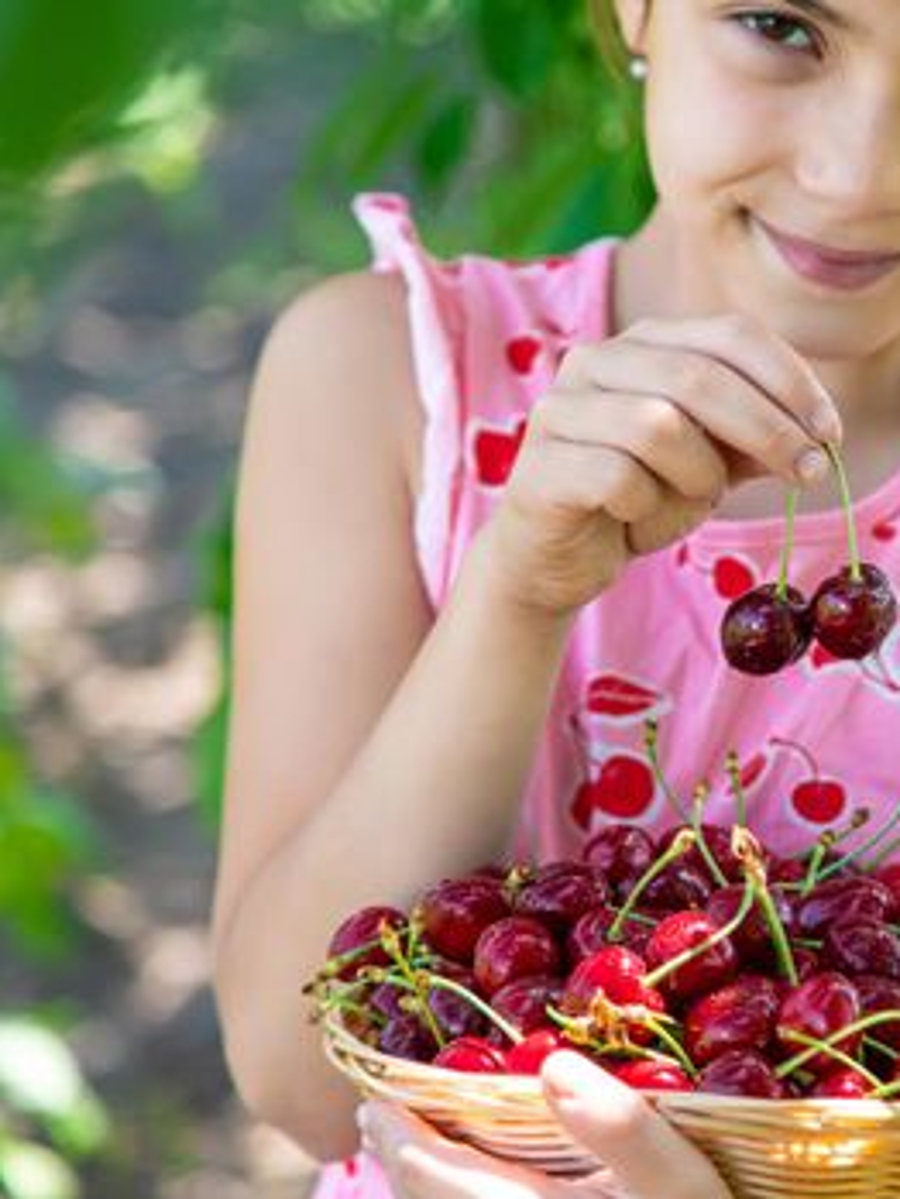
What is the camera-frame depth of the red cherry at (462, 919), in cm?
96.8
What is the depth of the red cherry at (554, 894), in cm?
96.6
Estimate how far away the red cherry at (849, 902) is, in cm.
96.6
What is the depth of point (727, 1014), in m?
0.908
